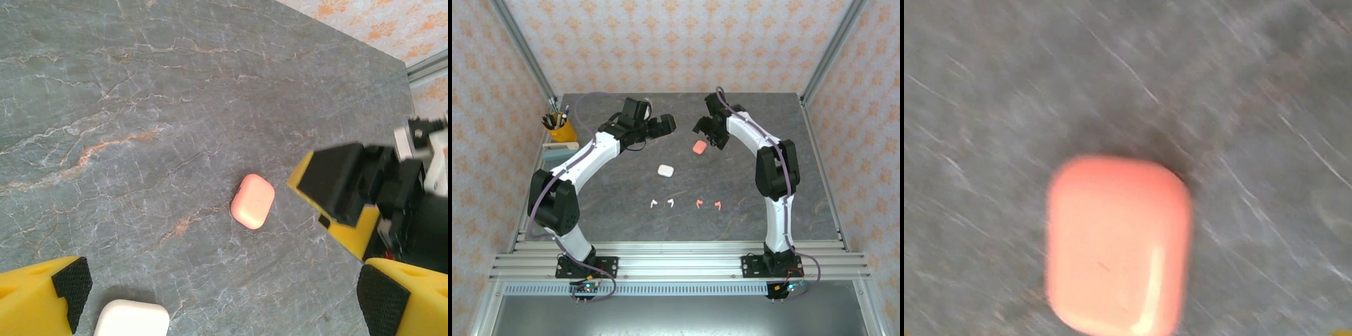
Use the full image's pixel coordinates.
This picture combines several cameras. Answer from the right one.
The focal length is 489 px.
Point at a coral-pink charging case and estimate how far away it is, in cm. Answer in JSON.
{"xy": [1119, 250], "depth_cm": 14.4}
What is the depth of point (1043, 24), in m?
0.157
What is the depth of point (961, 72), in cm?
17.2
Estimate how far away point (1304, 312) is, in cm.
15.0
